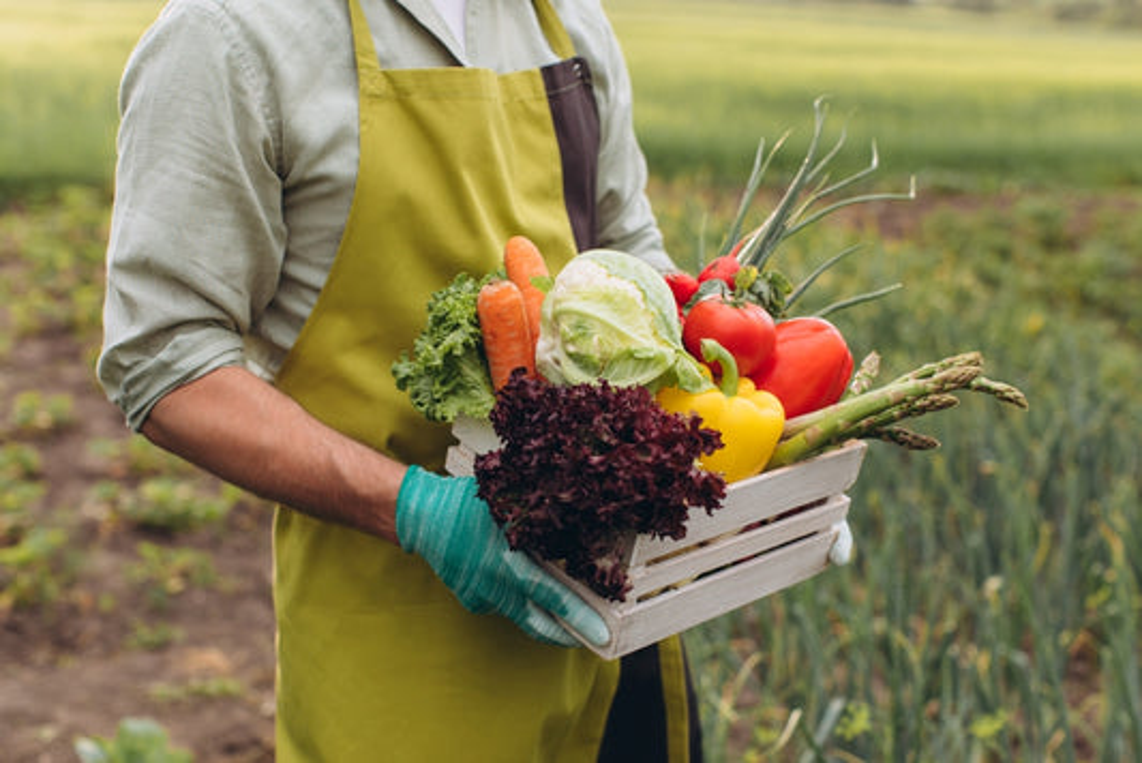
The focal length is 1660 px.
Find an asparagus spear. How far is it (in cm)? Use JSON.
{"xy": [890, 408], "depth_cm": 141.7}
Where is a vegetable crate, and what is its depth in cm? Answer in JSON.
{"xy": [712, 547], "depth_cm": 137.3}
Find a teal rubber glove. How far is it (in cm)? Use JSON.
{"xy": [487, 560], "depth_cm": 137.1}
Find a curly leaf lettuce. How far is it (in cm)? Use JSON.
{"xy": [448, 356], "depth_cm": 137.4}
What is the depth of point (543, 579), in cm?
135.1
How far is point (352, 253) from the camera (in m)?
1.422
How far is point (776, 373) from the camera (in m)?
1.456
